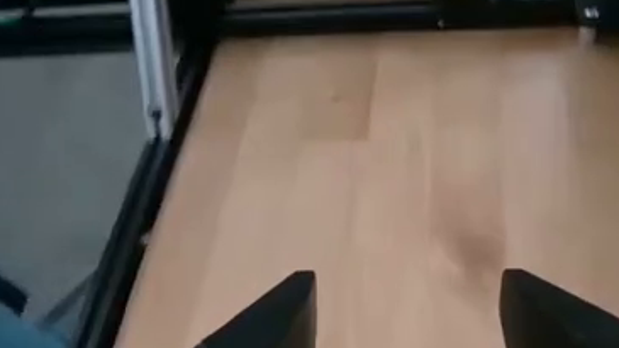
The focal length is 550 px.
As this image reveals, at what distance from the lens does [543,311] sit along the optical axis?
0.087 metres

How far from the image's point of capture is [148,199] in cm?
40.4

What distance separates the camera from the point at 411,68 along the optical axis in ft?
1.387

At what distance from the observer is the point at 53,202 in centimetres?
42.5

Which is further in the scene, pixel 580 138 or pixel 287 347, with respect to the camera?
pixel 580 138

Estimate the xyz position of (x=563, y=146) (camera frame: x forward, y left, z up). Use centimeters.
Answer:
(35.3, -16.9, 1.8)

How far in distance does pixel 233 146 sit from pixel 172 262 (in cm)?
9.7

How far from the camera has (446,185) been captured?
0.357 meters

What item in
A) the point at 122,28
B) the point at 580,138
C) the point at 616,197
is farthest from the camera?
the point at 122,28

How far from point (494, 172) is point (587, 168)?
5.9 centimetres

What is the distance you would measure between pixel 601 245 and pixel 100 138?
14.52 inches

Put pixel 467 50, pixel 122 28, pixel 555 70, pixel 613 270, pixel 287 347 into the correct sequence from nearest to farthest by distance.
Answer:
pixel 287 347 < pixel 613 270 < pixel 555 70 < pixel 467 50 < pixel 122 28

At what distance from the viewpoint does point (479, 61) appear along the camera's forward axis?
0.412m

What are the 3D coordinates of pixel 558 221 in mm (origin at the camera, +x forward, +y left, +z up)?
(324, -153, -29)

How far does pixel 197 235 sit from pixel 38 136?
182 millimetres

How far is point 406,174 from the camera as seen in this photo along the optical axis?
1.213ft

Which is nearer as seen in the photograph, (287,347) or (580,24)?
(287,347)

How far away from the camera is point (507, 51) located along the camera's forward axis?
41.1 cm

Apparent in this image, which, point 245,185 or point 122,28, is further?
point 122,28

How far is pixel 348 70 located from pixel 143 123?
16.5 centimetres

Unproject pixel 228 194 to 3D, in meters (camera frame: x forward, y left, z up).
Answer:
(0.395, 0.056, -0.015)

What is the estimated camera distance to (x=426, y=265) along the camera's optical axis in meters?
0.329

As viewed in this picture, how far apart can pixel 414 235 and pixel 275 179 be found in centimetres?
10.8
